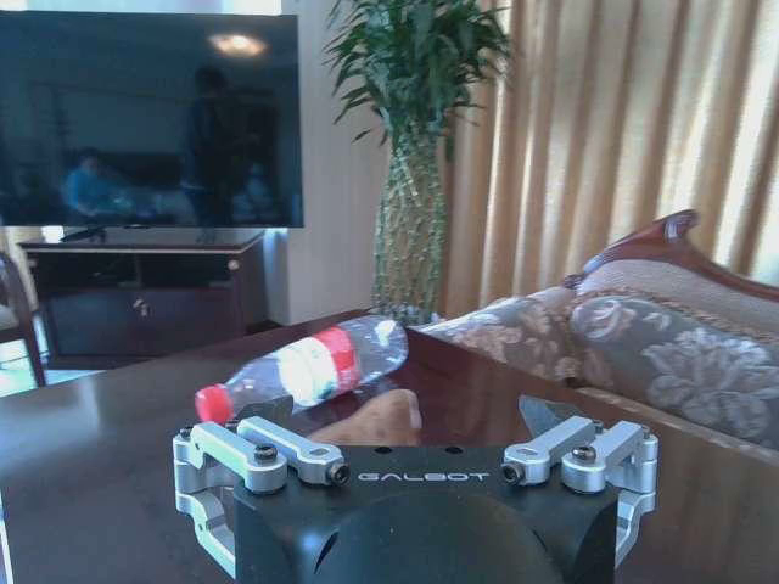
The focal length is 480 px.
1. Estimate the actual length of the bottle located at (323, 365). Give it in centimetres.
21.3 cm
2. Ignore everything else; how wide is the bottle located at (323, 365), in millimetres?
62 mm
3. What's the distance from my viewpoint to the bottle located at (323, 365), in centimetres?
43.4 cm
